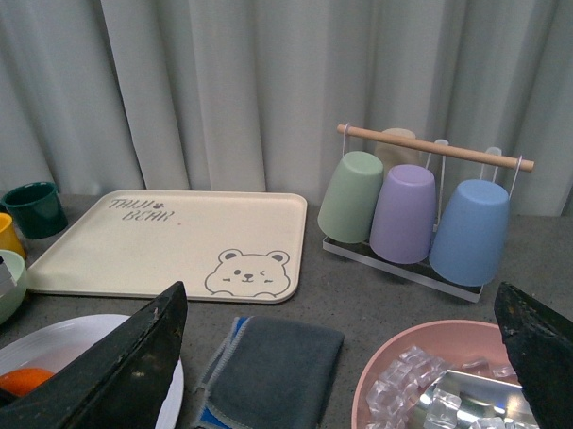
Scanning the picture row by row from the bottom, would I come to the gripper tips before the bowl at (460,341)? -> no
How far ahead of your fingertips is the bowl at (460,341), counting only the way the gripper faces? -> 14.8 centimetres
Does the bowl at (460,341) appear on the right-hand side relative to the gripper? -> yes
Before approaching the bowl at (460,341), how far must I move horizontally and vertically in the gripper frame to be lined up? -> right: 12.9 centimetres; down: 19.5 centimetres
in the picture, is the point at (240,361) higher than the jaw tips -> no
